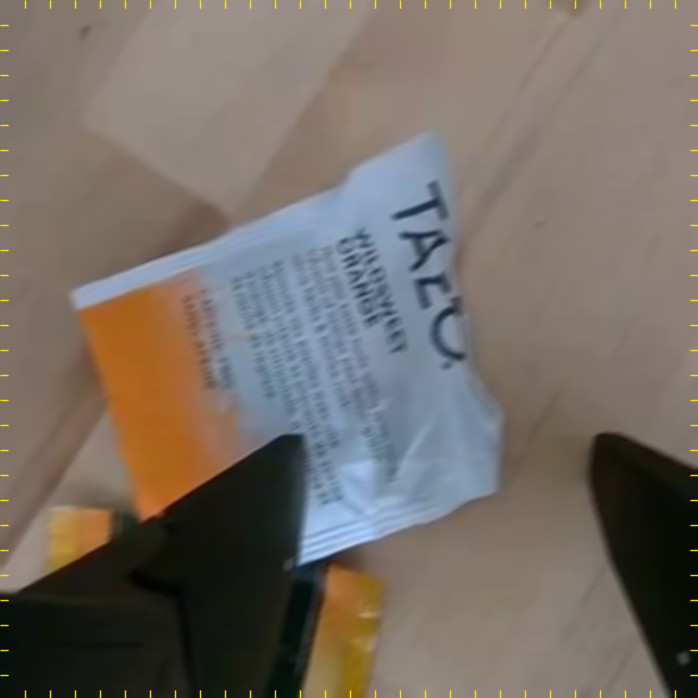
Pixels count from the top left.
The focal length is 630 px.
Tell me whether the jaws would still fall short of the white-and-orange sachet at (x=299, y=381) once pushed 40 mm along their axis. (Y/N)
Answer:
N
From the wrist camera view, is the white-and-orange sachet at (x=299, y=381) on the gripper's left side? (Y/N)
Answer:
Y
